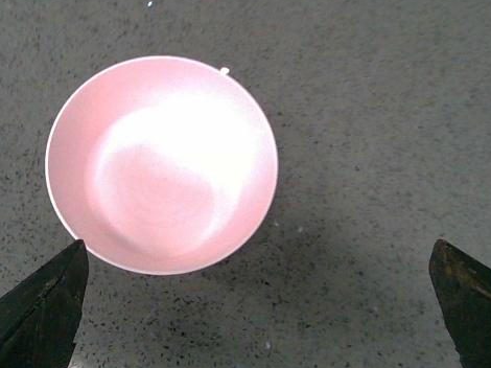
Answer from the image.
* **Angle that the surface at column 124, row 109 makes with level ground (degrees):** 66
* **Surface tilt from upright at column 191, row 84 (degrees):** 25
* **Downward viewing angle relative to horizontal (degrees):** 70
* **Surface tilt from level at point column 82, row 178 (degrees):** 67
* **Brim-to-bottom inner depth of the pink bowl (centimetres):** 4.4
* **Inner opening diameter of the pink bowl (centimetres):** 11.5
